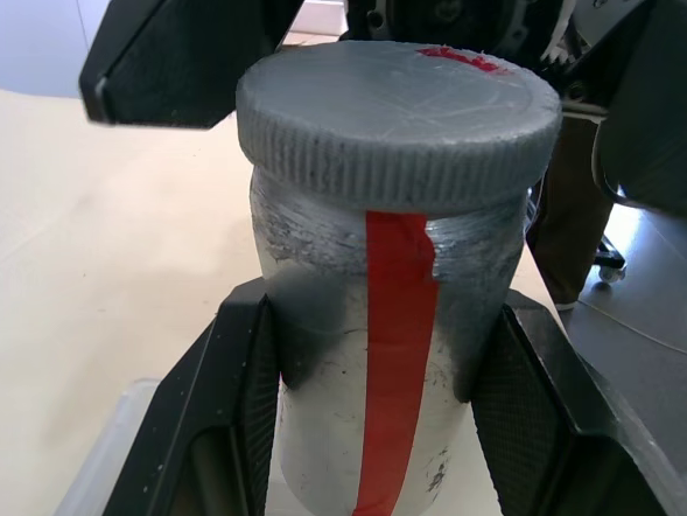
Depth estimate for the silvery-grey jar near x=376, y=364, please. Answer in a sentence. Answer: It's roughly 70 mm from the lens.
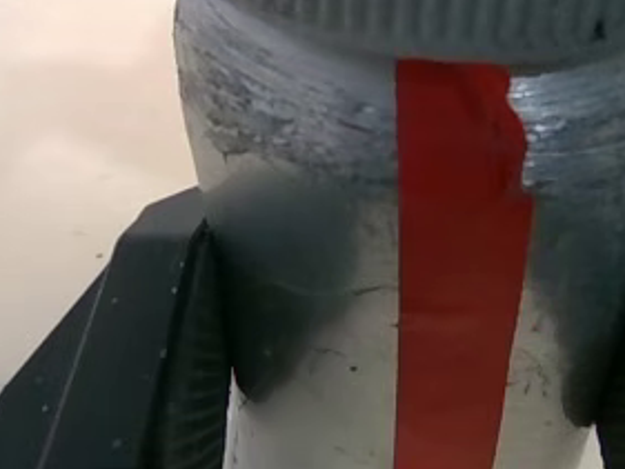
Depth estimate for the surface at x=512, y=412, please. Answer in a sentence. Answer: It's roughly 76 mm from the lens.
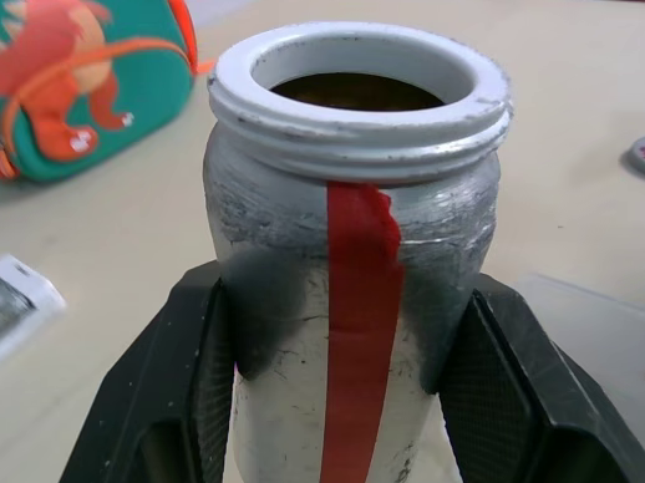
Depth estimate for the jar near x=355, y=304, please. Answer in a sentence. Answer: It's roughly 66 mm from the lens.
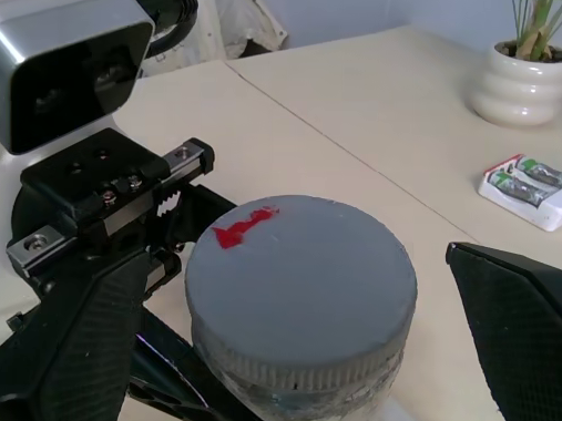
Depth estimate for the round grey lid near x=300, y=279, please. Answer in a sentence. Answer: It's roughly 91 mm from the lens.
